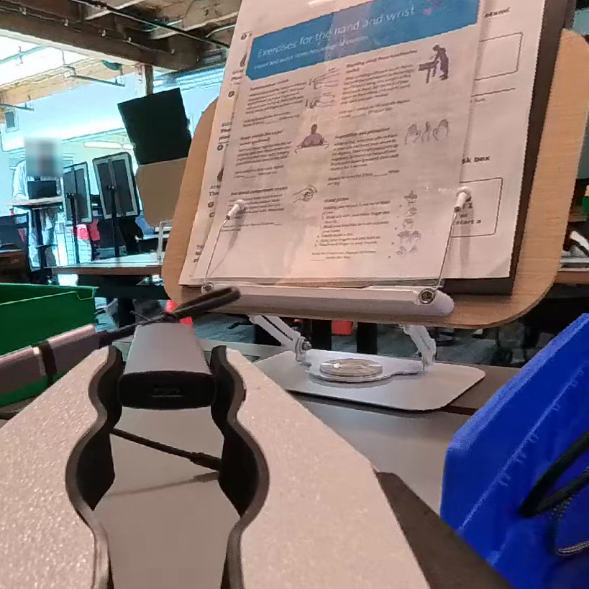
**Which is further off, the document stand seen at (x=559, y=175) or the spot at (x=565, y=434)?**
document stand seen at (x=559, y=175)

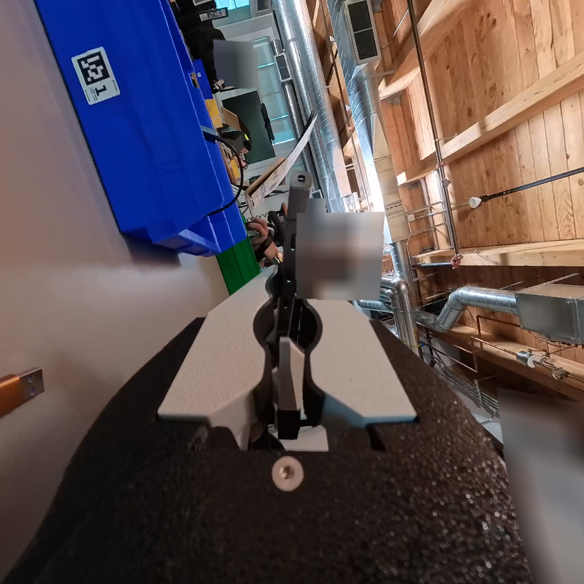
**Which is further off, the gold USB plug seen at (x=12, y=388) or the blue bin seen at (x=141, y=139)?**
blue bin

